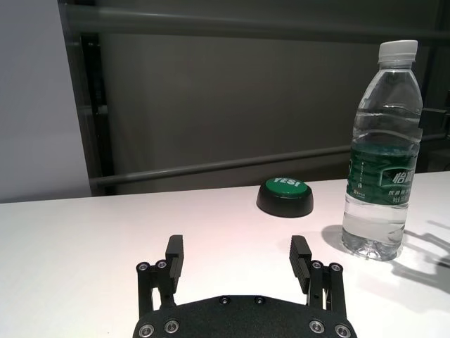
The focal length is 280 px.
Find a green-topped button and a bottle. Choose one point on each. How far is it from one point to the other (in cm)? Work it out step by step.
Green-topped button: at (283, 196), depth: about 38.8 cm
Bottle: at (387, 130), depth: about 26.4 cm
Difference across the image: about 10.6 cm
Depth difference = 38.8 - 26.4 = 12.4 cm
Total distance = sqrt(difference across the image^2 + depth difference^2) = sqrt(10.6^2 + 12.4^2) = 16.3 cm
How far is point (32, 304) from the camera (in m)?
0.24
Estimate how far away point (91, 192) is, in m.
0.48
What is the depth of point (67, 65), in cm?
41.1
